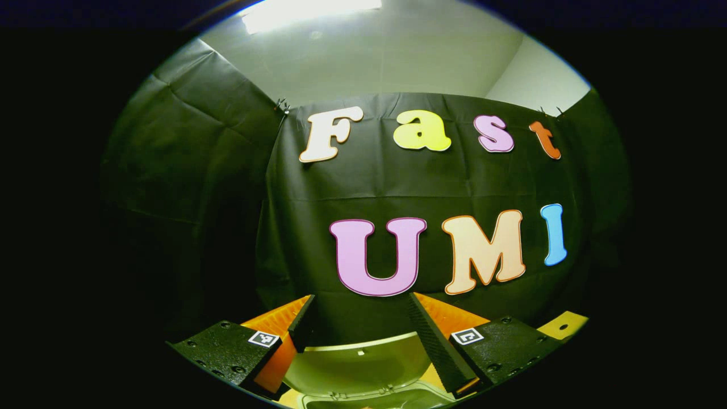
What's the depth to the spot at pixel (456,178)?
a) 56.1 centimetres
b) 104.9 centimetres
c) 196.2 centimetres
d) 30.0 centimetres
a
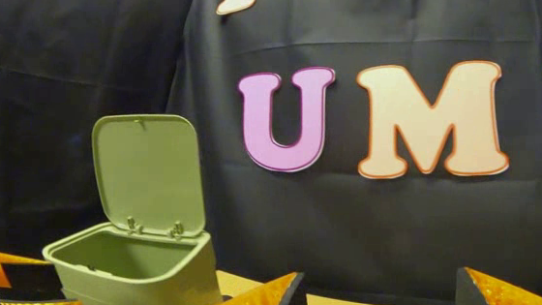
What's the depth to the bin at (135,273)?
a) 80.0 centimetres
b) 145.5 centimetres
c) 264.5 centimetres
d) 44.0 centimetres
d
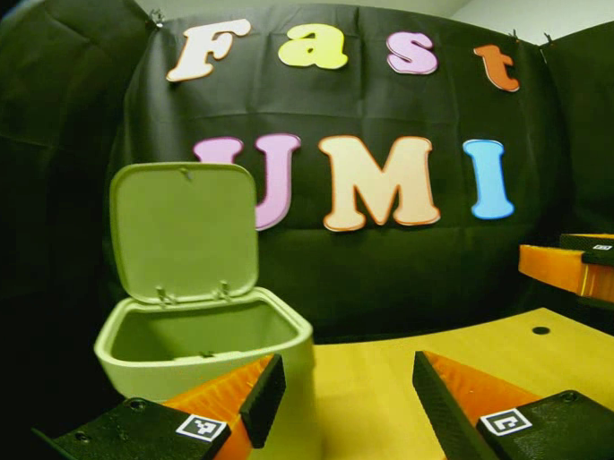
What's the depth to the light wooden table at (391,394)?
a) 120.5 centimetres
b) 210.1 centimetres
c) 69.2 centimetres
d) 39.7 centimetres
d
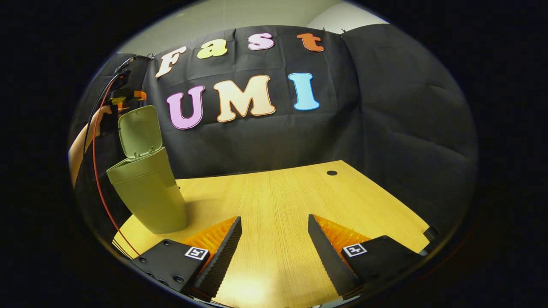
What's the depth to the wooden table at (278,192)?
a) 57.4 centimetres
b) 38.0 centimetres
a
